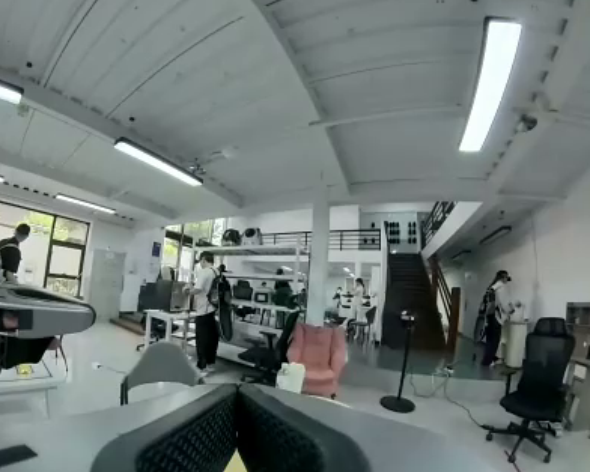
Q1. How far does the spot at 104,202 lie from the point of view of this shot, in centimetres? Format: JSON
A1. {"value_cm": 374.9}

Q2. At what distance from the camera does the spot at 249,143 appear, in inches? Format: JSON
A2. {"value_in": 103.7}

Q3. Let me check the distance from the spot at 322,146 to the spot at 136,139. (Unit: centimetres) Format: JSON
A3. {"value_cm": 211.8}

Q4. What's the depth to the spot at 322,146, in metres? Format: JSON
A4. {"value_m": 2.366}

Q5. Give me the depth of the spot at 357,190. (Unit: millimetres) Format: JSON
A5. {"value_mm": 3475}

